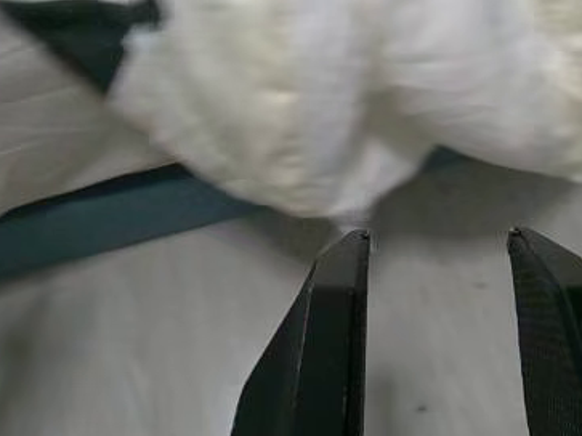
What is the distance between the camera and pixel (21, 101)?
Looking through the camera, pixel (21, 101) is about 18.1 in away.
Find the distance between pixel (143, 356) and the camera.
Along the camera's viewing axis, pixel (143, 356) is 30.3 in out.
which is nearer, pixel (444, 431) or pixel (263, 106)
Comparing how far pixel (444, 431) and pixel (263, 106) are from the camera, the nearer is pixel (263, 106).
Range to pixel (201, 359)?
The estimated depth of pixel (201, 359) from the camera is 30.0 in.
